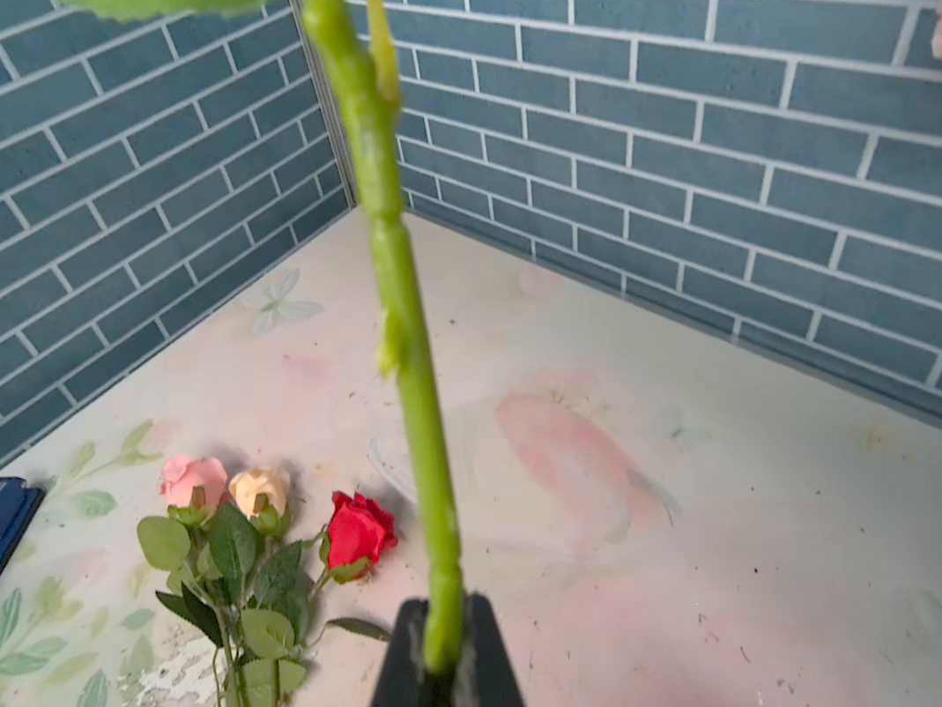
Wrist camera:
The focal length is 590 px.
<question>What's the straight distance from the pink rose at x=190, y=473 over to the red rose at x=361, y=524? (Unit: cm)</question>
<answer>About 16.5cm apart.</answer>
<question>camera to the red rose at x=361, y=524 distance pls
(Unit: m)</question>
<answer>Maybe 0.460m.</answer>
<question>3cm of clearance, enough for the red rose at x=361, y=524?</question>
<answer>no</answer>
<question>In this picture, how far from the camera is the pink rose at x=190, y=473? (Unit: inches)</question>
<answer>That's 20.2in.</answer>
